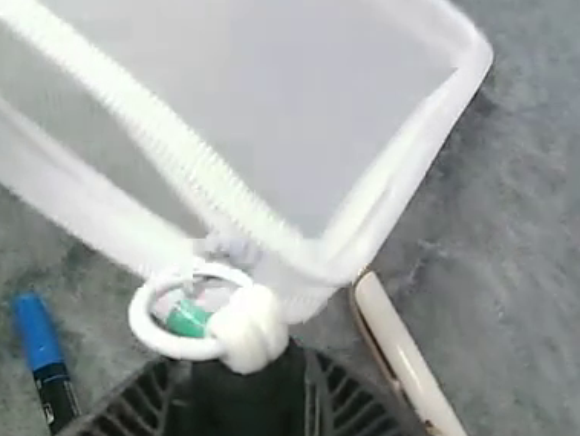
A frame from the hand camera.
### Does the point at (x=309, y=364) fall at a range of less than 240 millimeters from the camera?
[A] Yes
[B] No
A

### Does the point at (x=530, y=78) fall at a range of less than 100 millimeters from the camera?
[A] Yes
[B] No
B

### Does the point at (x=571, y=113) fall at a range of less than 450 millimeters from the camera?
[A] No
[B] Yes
B

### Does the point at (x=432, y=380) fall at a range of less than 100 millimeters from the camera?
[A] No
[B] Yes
A

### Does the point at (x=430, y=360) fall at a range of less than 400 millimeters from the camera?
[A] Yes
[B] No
A

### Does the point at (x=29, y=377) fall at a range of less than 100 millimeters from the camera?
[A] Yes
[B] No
B

